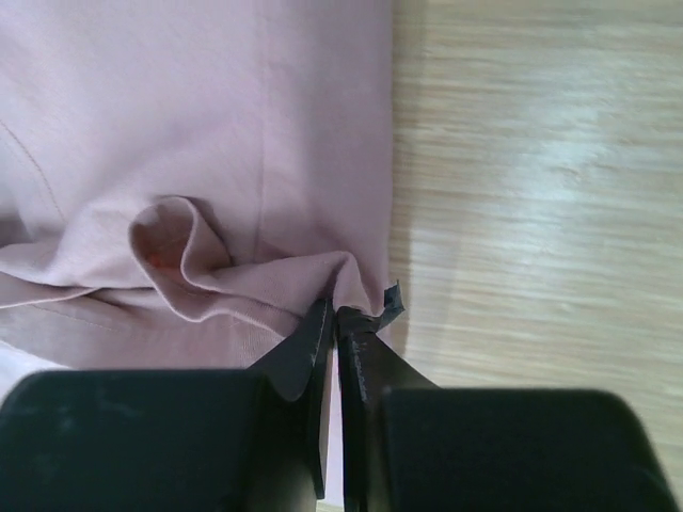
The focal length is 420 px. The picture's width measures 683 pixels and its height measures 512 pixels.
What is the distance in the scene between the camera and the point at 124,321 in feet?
0.64

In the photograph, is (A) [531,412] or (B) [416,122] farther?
(B) [416,122]

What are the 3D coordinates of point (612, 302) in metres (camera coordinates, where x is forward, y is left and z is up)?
(0.172, -0.112, -0.019)

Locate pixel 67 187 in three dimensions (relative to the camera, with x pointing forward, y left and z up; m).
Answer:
(0.180, 0.120, 0.030)

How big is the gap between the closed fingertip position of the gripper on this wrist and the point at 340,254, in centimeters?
2.1

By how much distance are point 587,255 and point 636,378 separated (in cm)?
7.2

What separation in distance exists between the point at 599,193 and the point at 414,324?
0.09 metres

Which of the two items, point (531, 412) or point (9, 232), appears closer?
point (531, 412)

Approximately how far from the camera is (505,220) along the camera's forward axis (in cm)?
16.3

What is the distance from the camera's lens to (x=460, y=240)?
171 mm

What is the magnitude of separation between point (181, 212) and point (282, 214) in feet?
0.13

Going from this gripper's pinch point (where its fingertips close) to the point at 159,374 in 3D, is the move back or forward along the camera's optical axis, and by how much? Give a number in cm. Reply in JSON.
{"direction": "back", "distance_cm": 11.5}

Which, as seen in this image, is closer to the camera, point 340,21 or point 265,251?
point 340,21

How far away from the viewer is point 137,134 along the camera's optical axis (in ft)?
0.53

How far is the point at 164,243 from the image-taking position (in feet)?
0.58

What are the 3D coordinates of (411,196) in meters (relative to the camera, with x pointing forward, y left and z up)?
(0.166, -0.027, 0.023)

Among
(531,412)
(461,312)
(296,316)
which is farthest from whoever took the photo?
(461,312)

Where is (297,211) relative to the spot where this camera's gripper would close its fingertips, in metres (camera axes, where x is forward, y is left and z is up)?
(0.014, 0.015, 0.035)

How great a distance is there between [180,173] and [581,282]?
167 millimetres

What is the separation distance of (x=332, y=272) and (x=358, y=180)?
0.117ft

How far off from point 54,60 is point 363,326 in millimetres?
149

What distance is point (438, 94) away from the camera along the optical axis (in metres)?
0.14

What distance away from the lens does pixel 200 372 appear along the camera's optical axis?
35mm

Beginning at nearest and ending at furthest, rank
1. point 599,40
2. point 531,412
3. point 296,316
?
point 531,412, point 599,40, point 296,316

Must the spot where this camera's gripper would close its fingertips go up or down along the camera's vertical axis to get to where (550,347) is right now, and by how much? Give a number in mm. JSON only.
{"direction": "down", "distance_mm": 24}

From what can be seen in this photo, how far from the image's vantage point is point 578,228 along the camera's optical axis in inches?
6.26

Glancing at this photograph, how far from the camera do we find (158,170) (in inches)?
6.44
